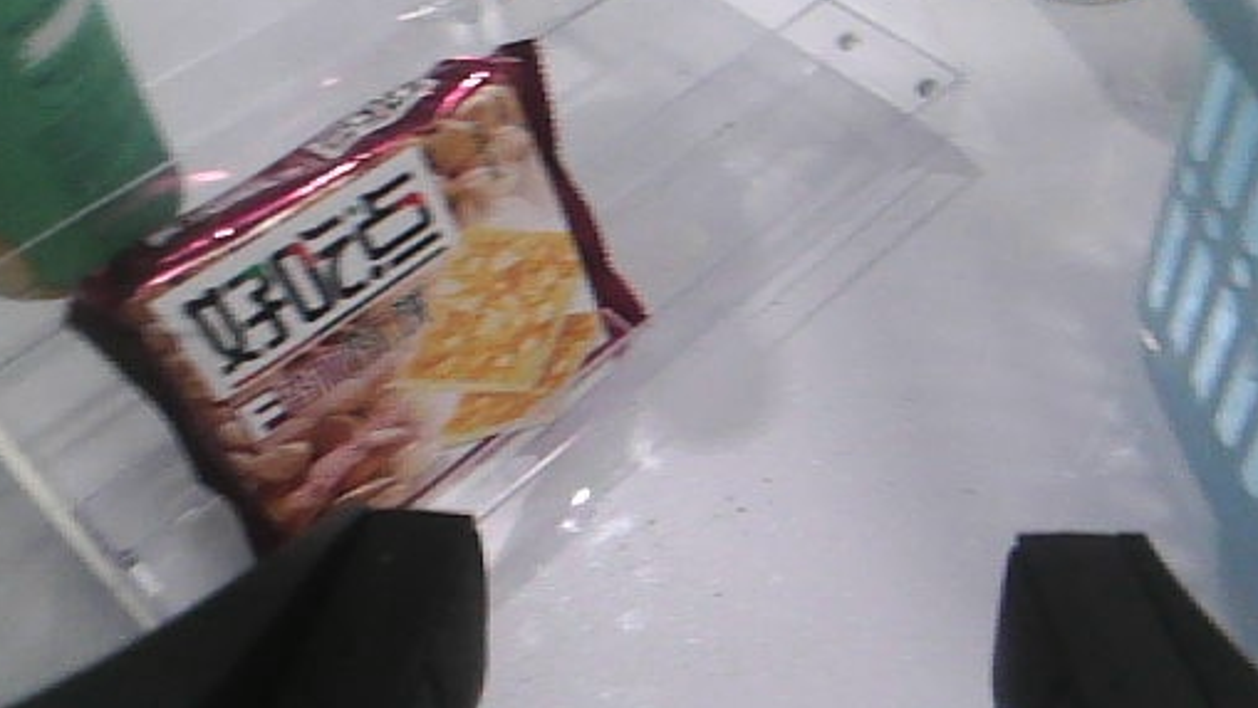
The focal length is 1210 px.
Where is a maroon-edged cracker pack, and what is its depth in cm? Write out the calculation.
Position in the image: (382, 295)
Edge pixels: (181, 431), (576, 185)
Size in pixels = √((576 − 181)² + (431 − 185)²) = 465 px
Physical size ≈ 13.8 cm
Depth = focal length × physical size / size in pixels = 1210 × 13.8 / 465 = 35.9 cm
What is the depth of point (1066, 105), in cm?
53.0
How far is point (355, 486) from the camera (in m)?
0.371
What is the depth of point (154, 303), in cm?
31.0
